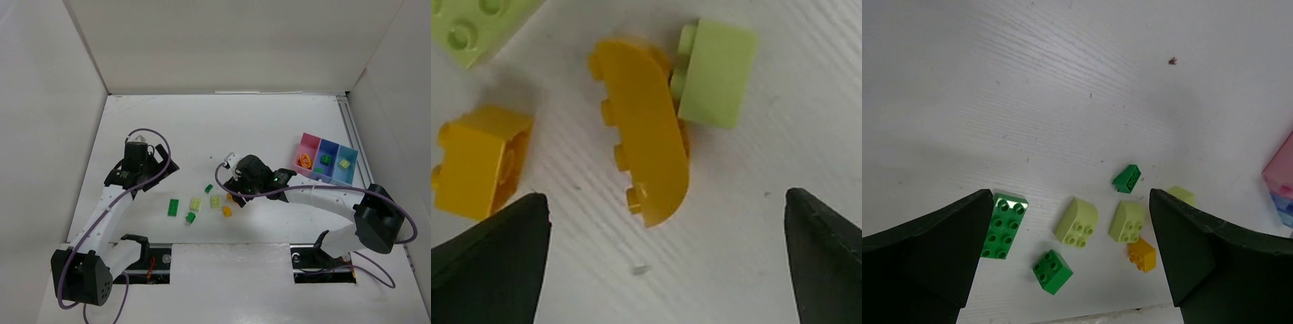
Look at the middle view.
what is distance of the small pale yellow-green brick near (716, 73) to the camera
Answer in a sentence. -> The depth is 172 mm.
What distance separates the curved orange-yellow brick near (642, 128) from the camera? Tell me briefly. -> Roughly 178 mm.
Set the gripper width for the small pale yellow-green brick near (716, 73): how wide is it? Answer in a sentence. -> I'd estimate 25 mm.
Between the small pale yellow-green brick near (716, 73) and the curved orange-yellow brick near (642, 128), what's the distance? Answer in a sentence. -> They're about 30 mm apart.
